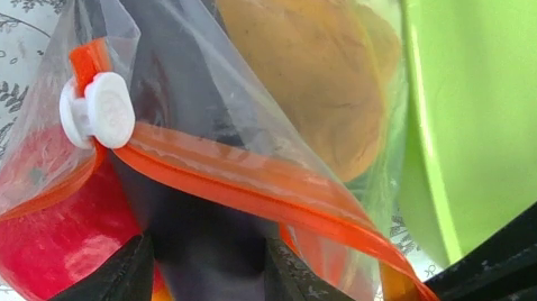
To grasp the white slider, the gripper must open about 0.018 m.
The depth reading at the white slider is 0.110 m.
